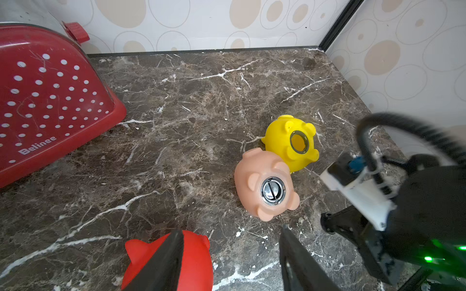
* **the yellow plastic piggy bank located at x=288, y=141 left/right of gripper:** right
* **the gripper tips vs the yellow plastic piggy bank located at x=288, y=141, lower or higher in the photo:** lower
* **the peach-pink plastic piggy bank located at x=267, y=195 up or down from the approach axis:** down
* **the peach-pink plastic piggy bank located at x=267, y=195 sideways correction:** 6 cm right
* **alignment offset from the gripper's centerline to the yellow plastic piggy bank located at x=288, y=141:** 12 cm right; 5 cm down
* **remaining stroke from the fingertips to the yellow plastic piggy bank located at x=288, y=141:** 23 cm
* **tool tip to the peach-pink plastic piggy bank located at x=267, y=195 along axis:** 14 cm
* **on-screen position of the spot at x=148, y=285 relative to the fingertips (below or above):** below
